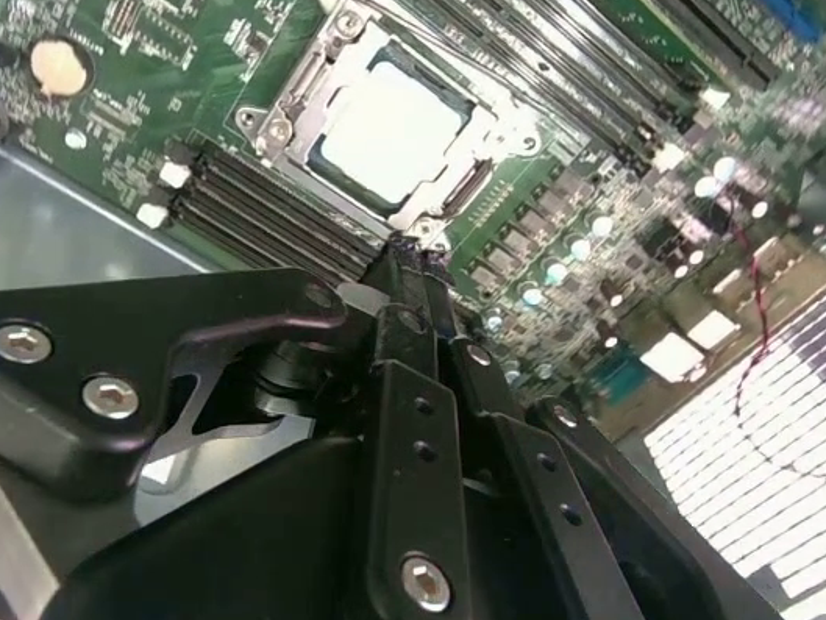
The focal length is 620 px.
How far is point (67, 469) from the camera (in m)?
0.065
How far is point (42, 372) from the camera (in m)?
0.067
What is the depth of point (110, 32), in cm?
22.2
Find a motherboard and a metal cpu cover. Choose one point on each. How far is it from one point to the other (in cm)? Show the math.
Motherboard: pixel (570, 114), depth: about 23.3 cm
Metal cpu cover: pixel (369, 125), depth: about 23.0 cm
Offset in the image plane: about 7.6 cm
Depth offset = 23.3 - 23.0 = 0.3 cm
Straight-line distance = sqrt(offset in the image plane^2 + depth offset^2) = sqrt(7.6^2 + 0.3^2) = 7.6 cm
